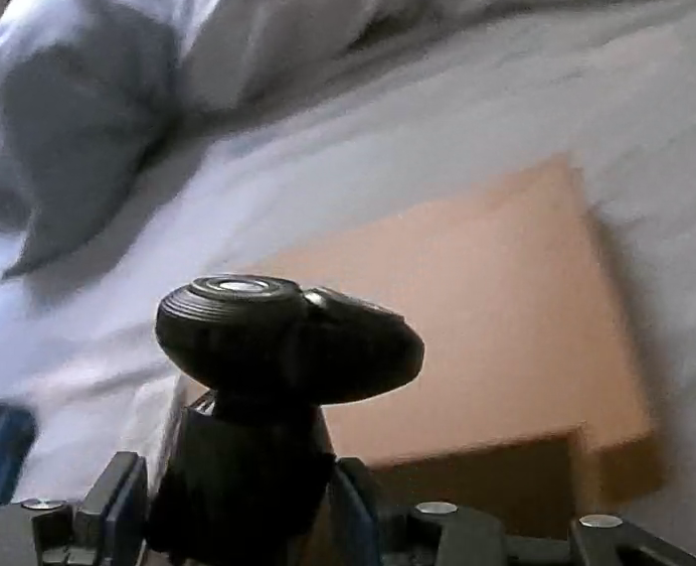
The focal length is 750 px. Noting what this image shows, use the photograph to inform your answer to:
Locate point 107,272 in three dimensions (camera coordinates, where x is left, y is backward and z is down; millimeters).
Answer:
(267, -811, -12)

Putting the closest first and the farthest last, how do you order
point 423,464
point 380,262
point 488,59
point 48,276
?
point 423,464 < point 380,262 < point 488,59 < point 48,276

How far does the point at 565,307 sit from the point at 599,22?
421mm

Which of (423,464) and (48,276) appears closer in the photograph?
(423,464)

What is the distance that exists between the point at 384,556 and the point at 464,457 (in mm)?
207

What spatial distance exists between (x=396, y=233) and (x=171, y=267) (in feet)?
0.99

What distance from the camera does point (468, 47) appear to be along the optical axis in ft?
2.60

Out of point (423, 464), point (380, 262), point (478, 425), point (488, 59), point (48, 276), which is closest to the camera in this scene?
point (423, 464)

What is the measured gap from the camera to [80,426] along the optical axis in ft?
2.03

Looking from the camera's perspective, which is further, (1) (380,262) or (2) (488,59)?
(2) (488,59)

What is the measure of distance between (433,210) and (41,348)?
46.5 centimetres

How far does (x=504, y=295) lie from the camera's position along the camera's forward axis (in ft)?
1.46

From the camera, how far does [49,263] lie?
0.91m

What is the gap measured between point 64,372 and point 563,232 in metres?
0.49

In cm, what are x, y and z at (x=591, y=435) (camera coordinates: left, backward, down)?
(-11.9, -34.8, 7.2)

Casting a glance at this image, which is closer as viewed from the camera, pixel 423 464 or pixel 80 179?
pixel 423 464

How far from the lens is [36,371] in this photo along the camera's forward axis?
2.393 ft

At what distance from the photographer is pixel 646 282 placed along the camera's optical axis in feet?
1.51

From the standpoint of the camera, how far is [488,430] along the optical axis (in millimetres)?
381

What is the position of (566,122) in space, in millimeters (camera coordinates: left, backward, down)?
(-190, -622, -136)

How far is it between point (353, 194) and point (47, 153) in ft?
1.35

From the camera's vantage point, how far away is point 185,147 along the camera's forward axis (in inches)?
37.19

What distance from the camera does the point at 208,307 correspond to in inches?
4.82
